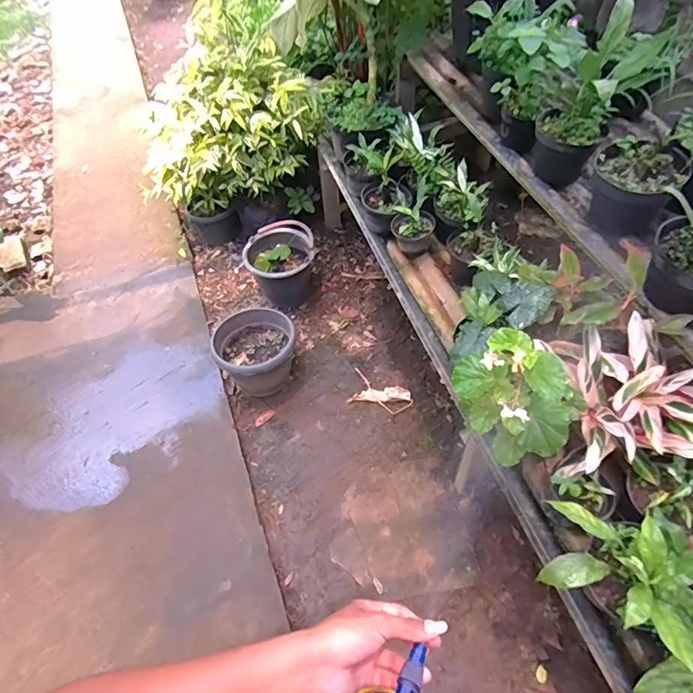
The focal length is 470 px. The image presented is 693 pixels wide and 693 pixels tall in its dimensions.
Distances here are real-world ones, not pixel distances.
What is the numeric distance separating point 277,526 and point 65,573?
0.637 metres

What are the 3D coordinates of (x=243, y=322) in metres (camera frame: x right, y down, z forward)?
(-0.392, -0.093, 1.794)

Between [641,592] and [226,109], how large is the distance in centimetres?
193.5

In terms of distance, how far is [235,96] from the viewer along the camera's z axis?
1811 mm

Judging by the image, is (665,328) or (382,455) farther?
(382,455)

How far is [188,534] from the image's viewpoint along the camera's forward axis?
4.764ft

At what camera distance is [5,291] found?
2168mm

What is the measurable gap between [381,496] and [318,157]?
1.457 m

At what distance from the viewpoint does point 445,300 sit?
1.443m

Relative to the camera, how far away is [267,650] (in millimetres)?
388

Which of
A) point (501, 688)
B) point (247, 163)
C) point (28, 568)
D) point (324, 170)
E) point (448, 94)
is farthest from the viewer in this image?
point (324, 170)

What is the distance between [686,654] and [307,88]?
1992 mm

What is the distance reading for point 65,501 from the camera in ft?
5.032

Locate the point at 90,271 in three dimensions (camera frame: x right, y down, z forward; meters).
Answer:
(-1.207, -0.352, 2.223)

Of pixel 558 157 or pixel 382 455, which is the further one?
pixel 382 455

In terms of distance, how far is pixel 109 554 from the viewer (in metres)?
1.434

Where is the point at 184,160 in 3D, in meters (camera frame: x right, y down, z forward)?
(-0.646, -0.742, 1.886)

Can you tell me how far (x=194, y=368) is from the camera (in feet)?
5.972

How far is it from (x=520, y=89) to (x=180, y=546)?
1631 mm

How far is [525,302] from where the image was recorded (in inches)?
40.99

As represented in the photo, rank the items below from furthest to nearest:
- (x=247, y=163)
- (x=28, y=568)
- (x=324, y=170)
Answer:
(x=324, y=170)
(x=247, y=163)
(x=28, y=568)

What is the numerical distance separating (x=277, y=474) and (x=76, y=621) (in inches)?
26.93

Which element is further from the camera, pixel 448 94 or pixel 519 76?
pixel 448 94
